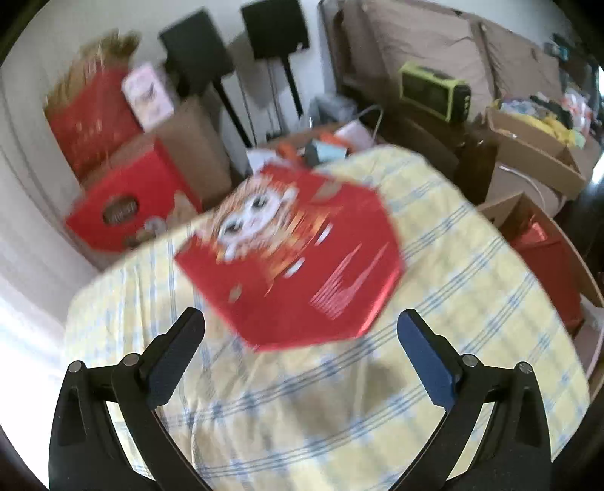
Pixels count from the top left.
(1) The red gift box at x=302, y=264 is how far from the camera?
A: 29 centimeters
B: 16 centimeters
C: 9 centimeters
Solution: B
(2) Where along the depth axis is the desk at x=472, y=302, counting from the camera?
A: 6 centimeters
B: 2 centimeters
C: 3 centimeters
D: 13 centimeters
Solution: D
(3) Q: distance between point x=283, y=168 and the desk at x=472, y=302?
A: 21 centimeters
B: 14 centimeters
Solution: A
